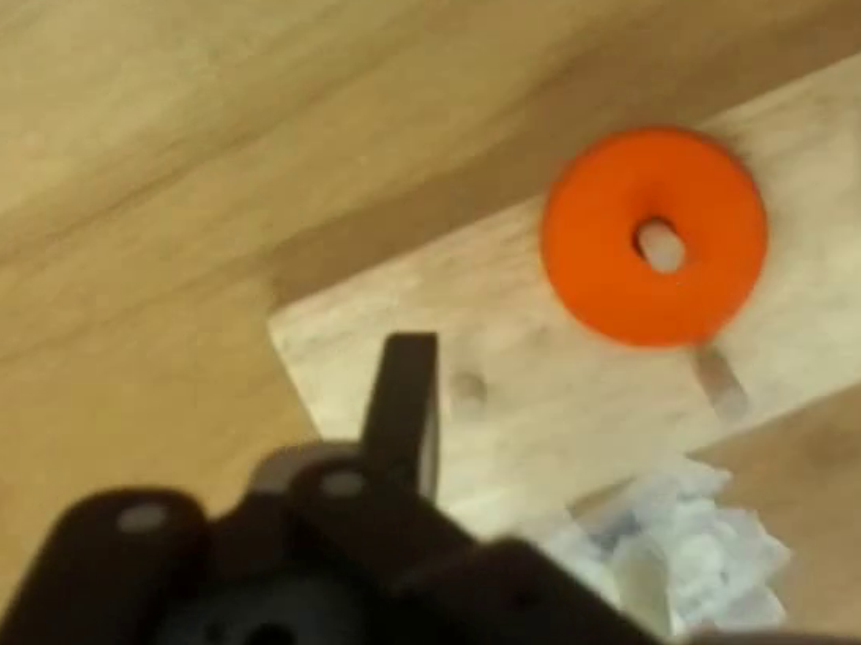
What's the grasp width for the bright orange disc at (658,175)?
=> 3.7 cm.
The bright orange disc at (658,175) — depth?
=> 18.7 cm.
